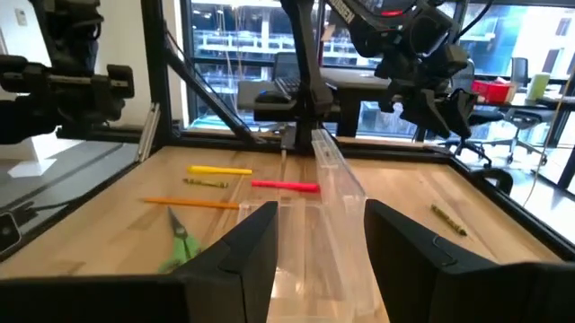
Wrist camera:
Query: How far does the surface at (79,187) lie from the point of view of this shot, in metres? Leave out the unit.
Result: 0.51
Query: How far does the surface at (252,53) lie from the point of view of this shot, in metres? Leave out the unit.
Result: 3.46
Query: How far does the surface at (507,120) lie from the point of view of this shot, in metres? Leave out the unit.
Result: 3.16
